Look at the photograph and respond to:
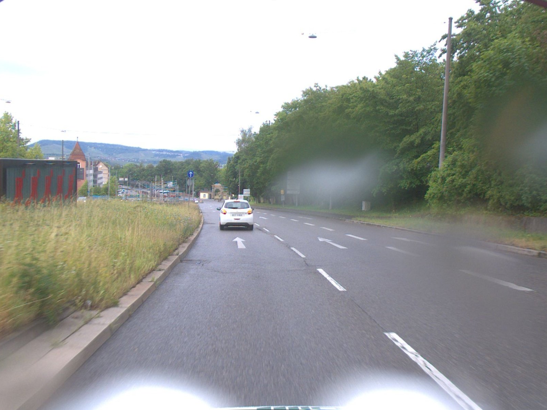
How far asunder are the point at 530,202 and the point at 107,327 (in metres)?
19.0

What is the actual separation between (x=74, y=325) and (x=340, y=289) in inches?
196

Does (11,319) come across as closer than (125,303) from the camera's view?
Yes

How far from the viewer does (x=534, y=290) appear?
32.0 ft

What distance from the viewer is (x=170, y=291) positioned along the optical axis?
931 cm

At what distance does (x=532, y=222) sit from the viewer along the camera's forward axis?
20100mm

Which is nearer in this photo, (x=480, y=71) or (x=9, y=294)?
(x=9, y=294)

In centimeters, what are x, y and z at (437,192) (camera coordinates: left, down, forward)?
(-848, -63, 2852)

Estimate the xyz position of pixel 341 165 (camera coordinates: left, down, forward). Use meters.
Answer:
(-5.42, -2.98, 44.25)

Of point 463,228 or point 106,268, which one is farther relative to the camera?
point 463,228

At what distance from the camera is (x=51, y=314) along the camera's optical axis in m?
5.75

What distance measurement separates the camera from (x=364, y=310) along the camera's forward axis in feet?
26.1

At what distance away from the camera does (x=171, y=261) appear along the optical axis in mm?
12684

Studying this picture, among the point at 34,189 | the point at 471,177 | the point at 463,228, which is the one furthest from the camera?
the point at 34,189

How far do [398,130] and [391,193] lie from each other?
5.31 m

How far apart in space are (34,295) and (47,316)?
0.34 m

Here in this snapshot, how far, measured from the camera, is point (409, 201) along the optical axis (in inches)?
1789

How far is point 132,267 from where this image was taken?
9.40m

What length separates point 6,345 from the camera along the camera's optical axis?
477cm

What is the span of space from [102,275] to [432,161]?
116 ft

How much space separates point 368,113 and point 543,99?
859 inches

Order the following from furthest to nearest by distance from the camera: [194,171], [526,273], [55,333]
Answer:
[194,171] > [526,273] > [55,333]

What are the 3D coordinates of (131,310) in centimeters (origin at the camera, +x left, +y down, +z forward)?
(184, 130, 714)
